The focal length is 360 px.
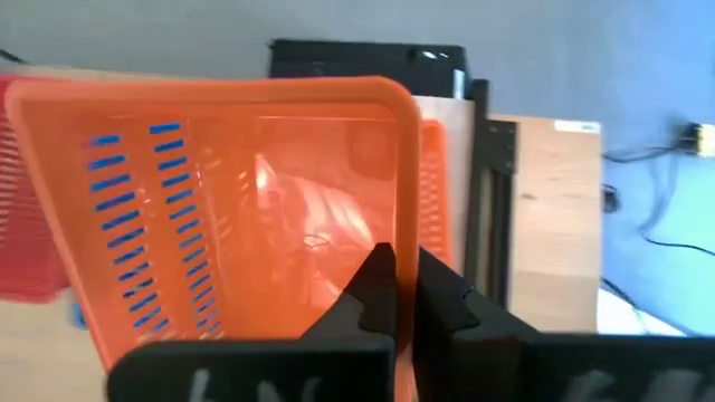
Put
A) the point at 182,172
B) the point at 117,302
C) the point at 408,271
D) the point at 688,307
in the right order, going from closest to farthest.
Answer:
the point at 408,271
the point at 117,302
the point at 182,172
the point at 688,307

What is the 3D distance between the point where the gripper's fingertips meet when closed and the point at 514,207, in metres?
0.350

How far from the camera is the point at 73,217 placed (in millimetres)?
116

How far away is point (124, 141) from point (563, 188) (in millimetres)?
436

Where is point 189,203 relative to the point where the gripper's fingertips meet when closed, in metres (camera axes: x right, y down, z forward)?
(-0.085, -0.017, 0.050)

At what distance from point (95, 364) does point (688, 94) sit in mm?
1783

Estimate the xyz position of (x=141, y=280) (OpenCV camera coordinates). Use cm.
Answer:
(-8.4, 3.2, 14.0)

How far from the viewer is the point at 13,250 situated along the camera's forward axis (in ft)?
0.728

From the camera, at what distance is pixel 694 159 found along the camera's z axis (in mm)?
1307

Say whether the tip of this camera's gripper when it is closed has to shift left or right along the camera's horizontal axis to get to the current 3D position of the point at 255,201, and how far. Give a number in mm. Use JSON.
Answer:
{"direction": "left", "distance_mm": 58}

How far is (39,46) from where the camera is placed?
139.5 centimetres

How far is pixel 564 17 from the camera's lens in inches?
51.16

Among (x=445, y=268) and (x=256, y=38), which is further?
(x=256, y=38)

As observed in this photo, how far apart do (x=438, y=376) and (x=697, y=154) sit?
1.762 m

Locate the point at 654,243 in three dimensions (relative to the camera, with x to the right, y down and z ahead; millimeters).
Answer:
(1072, 159, 1283)

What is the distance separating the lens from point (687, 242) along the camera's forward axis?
127.6 centimetres

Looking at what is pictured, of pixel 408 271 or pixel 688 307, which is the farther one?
pixel 688 307

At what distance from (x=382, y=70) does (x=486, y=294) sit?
603 millimetres

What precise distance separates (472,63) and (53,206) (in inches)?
54.28

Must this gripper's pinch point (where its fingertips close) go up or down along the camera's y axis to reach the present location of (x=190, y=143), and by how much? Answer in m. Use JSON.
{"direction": "up", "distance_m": 0.043}

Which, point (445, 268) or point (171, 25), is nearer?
point (445, 268)

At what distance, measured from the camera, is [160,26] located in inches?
54.09

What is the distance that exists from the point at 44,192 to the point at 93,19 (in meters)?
1.741

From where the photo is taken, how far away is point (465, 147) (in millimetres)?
282

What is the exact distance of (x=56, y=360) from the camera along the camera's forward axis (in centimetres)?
42.5

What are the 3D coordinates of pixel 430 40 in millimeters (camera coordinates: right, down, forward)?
(271, -582, 1313)

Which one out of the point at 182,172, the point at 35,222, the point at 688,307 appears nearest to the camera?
the point at 182,172
